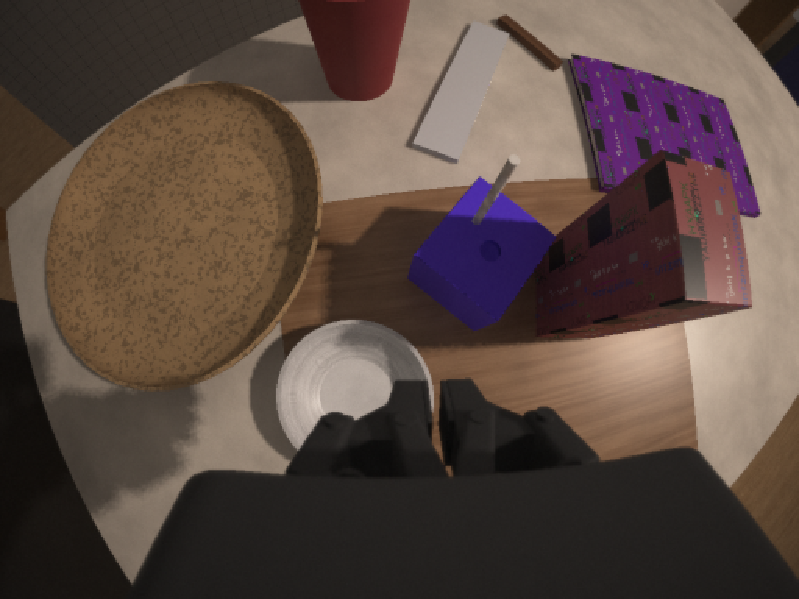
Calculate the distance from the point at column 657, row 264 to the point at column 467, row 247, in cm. Approximately 9.9 cm.
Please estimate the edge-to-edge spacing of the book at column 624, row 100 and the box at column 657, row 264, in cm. Approximately 5.8 cm.
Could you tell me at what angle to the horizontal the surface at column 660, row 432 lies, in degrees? Approximately 0 deg.
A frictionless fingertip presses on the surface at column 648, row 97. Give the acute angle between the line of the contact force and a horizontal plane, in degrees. Approximately 90 deg.
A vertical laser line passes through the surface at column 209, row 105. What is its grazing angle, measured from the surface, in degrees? Approximately 56 deg.
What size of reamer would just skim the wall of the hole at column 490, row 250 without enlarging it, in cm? Approximately 1.2 cm.
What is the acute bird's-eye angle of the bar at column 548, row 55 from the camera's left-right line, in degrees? Approximately 51 deg.
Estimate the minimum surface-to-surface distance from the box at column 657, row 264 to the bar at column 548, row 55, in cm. Approximately 17.5 cm.
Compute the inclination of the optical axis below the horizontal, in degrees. Approximately 80 deg.
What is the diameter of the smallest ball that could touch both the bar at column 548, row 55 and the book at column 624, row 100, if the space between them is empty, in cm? Approximately 1.0 cm.
